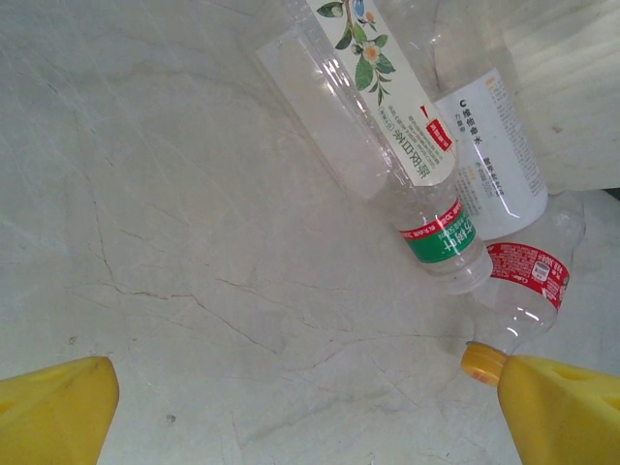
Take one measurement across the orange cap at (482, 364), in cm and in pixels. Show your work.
Actual span ≈ 2.5 cm
Opposite edges: (476, 379), (490, 347)
Span in pixels = √((490 − 476)² + (379 − 347)²) = 35 px
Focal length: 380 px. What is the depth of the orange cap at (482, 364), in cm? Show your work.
Distance = focal length × actual span ÷ span in pixels = 380 × 2.5 ÷ 35 = 27.1 cm
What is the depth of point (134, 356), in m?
0.179
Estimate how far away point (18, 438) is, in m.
0.063
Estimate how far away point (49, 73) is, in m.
0.170
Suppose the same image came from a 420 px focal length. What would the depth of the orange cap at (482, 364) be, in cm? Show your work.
Distance = focal length × actual span ÷ span in pixels = 420 × 2.5 ÷ 35 = 30.0 cm
